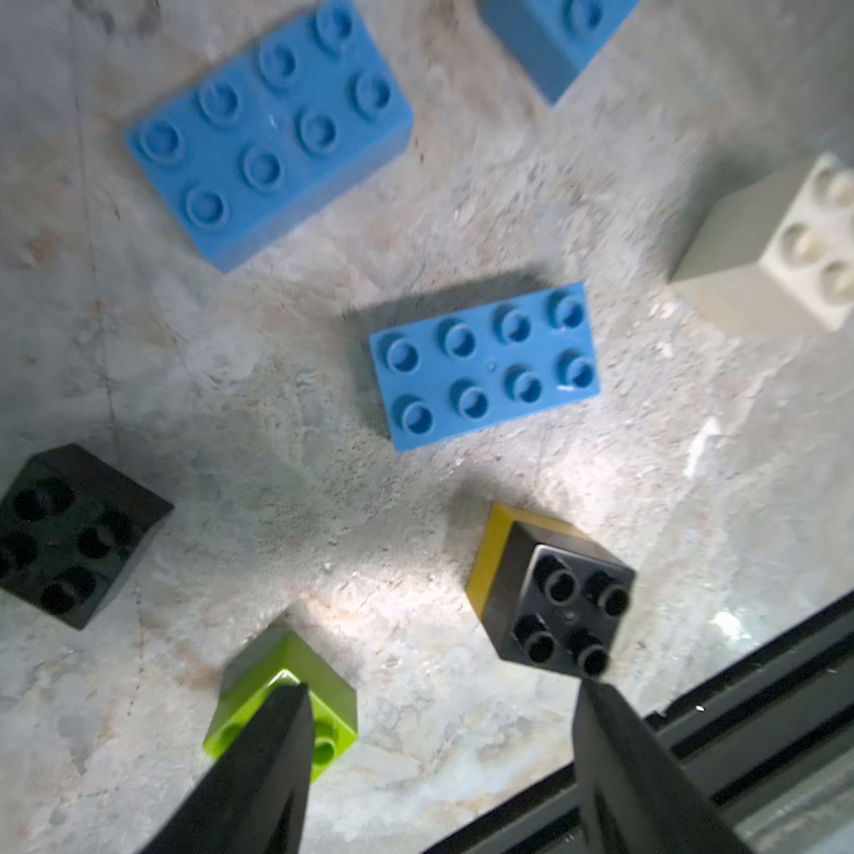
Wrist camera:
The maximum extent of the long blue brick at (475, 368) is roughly 62 mm.
